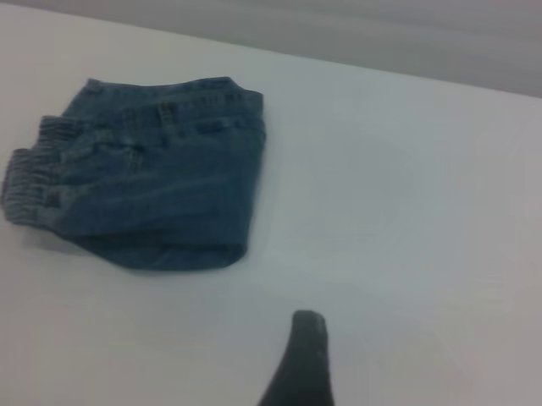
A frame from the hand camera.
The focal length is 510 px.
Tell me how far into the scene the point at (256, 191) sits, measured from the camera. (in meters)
Approx. 0.596 m.
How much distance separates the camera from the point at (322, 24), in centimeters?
Approx. 79.6 cm.
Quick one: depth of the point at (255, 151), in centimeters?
Approx. 61.1 cm.
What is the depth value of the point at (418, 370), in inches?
Approx. 18.2 in.
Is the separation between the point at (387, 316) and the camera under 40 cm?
Nope.
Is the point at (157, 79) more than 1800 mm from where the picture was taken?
Nope.
